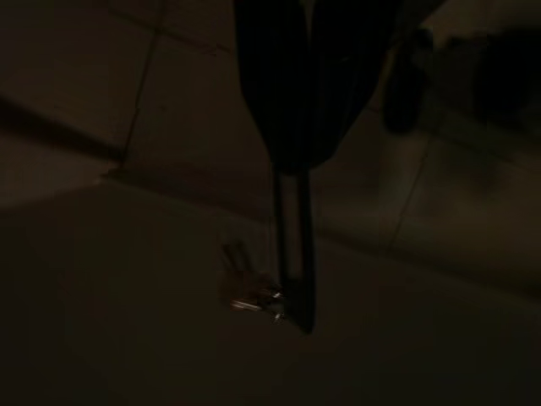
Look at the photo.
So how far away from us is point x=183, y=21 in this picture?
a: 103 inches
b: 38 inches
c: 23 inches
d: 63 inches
c
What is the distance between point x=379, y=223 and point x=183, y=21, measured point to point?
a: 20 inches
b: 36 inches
a
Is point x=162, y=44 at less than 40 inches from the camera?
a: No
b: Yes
b
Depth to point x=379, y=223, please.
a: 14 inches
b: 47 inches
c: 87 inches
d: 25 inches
d
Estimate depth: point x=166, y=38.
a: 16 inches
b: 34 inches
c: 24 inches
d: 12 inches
c
